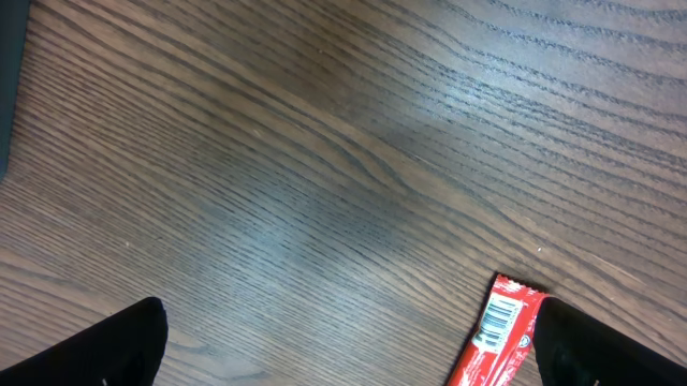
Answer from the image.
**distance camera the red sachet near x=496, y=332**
It's 19.0cm away.

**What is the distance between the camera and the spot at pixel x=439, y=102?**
Somewhere near 15.2cm.

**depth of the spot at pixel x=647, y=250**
Looks like 16.8cm.

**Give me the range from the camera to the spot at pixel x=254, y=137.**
It's about 16.4cm away.

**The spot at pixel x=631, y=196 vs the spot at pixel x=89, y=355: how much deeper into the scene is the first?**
The spot at pixel x=631, y=196 is 9.1cm farther back.

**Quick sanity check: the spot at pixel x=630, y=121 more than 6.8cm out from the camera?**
Yes

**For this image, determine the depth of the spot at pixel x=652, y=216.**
Looks like 16.2cm.

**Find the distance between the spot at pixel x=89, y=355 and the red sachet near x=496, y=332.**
About 18.6cm apart.

